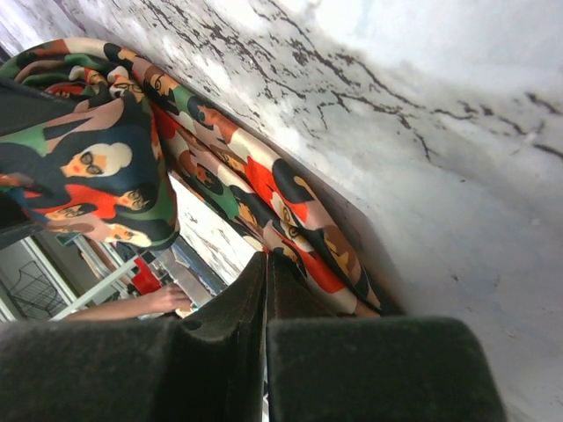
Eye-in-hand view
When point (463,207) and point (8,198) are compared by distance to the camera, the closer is point (463,207).
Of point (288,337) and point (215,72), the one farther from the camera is point (215,72).
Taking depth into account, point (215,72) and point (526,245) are 8.2 centimetres apart.
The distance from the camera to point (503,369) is 8.3 centimetres.
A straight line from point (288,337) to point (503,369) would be 7.7 centimetres long.
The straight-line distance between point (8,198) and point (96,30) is 7.8 centimetres.
